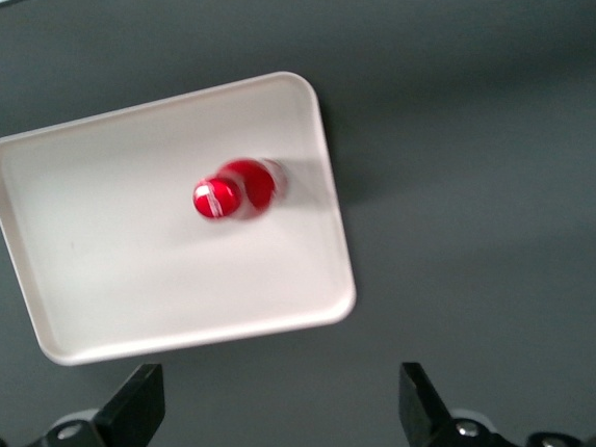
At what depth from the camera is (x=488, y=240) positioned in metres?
0.394

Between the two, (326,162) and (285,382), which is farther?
(285,382)

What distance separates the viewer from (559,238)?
1.272 feet

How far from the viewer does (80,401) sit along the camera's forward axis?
0.451m

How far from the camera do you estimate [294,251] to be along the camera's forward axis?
413 mm

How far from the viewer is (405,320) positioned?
411mm

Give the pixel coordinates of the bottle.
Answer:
(233, 189)

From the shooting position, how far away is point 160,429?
1.491ft

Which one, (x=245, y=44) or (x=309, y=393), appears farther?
(x=309, y=393)

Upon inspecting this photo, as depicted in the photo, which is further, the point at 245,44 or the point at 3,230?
the point at 3,230

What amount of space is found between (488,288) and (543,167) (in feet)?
0.421

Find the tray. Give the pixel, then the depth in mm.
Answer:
(120,284), 433 mm

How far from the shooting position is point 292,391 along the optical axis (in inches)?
17.08

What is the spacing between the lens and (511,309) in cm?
40.1

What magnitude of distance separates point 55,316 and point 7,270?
71 mm

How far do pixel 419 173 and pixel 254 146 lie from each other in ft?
0.540

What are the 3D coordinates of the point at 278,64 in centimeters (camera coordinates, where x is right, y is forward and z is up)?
(-1.9, 39.1, 15.4)

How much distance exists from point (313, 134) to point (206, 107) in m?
0.110

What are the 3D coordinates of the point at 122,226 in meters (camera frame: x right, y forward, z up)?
(-0.186, 0.424, -0.003)
